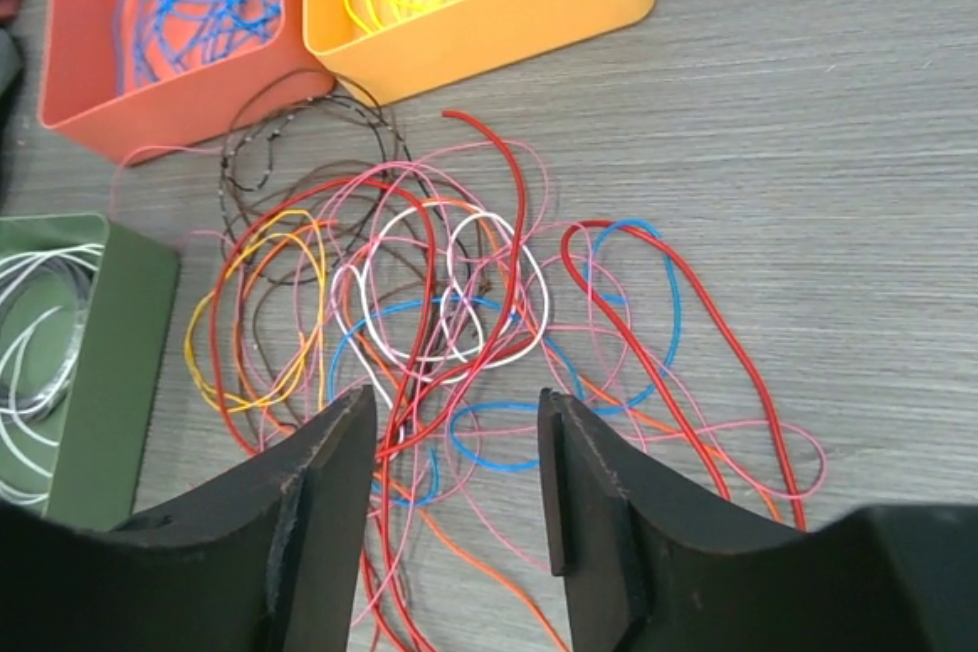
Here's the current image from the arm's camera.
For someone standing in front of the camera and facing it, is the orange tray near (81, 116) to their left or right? right
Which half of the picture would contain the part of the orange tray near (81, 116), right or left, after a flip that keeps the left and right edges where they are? left
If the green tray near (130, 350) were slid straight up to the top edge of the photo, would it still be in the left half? yes
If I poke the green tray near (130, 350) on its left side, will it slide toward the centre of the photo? yes
